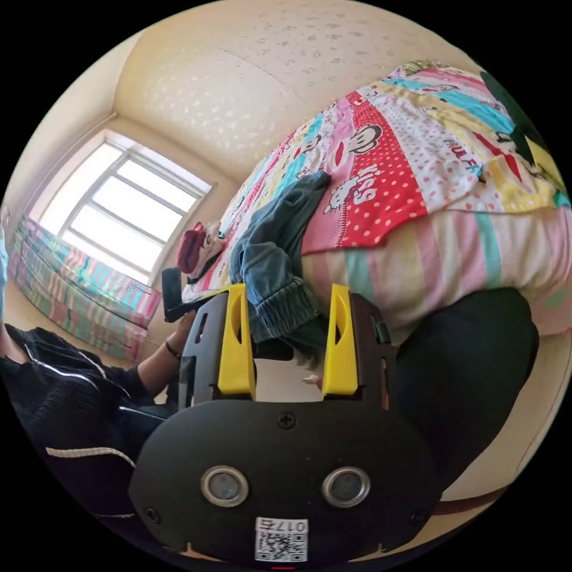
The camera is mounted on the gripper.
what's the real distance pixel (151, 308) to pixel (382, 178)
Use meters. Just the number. 1.493
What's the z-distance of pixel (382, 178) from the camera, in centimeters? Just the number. 16.9
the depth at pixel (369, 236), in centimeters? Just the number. 15.5
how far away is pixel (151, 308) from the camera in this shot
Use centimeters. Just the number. 104.8
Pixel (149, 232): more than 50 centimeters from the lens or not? yes
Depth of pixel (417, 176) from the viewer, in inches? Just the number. 5.0
